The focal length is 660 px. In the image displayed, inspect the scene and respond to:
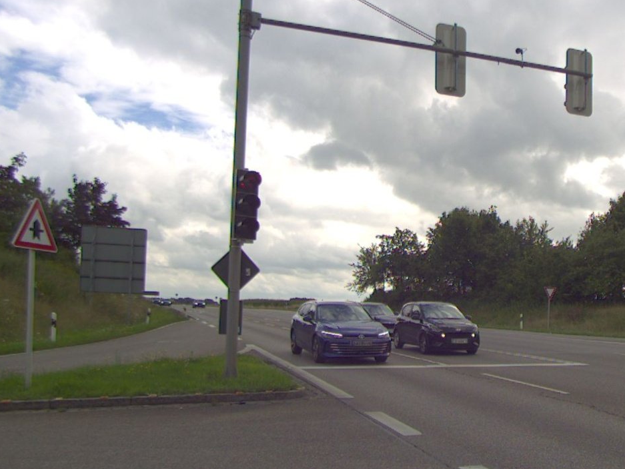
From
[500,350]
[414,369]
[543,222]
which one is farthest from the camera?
[543,222]

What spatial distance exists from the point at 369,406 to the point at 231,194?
4355mm

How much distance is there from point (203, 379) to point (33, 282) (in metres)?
26.6

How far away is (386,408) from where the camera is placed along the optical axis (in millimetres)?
8683

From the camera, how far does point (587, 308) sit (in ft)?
142

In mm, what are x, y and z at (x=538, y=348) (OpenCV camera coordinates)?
(6753, 3251, 18757)

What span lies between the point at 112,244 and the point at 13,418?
3557cm

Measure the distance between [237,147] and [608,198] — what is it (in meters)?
56.6

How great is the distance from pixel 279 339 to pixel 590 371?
12220 millimetres

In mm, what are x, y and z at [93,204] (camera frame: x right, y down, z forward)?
(-16219, -2015, 52871)

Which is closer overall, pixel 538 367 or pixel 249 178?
pixel 249 178

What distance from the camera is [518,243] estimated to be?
66.2 metres

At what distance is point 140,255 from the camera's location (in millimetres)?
43056

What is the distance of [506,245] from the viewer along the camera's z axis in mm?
60932

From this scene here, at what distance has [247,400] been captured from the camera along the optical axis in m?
9.46

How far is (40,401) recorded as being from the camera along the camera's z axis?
9382 millimetres

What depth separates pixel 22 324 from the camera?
27620 mm

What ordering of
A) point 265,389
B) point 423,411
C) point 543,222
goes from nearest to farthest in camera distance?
point 423,411, point 265,389, point 543,222

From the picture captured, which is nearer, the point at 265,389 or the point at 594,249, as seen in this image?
the point at 265,389

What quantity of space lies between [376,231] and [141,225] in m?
37.9

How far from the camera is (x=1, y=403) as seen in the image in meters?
9.29

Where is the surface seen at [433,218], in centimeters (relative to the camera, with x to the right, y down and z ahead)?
(1389, -181, 7426)
